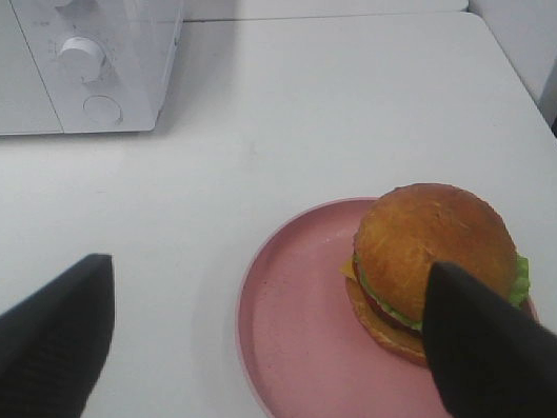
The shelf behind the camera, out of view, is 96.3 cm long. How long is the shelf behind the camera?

The shelf behind the camera is 96.3 cm long.

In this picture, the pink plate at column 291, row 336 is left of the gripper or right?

right

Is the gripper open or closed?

The gripper is open, with a wide gap between its two fingers.

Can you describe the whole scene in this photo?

A burger with a browned bun and some green lettuce sits on the right side of a round pink plate, which rests on a white surface. Two dark, blurry gripper fingers reach in from the left and right edges near the bottom. At the top left is part of a grey object with round features on its front.

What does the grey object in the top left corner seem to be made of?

It seems to be made of metal or hard plastic.

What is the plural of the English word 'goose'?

The plural of 'goose' is 'geese'.

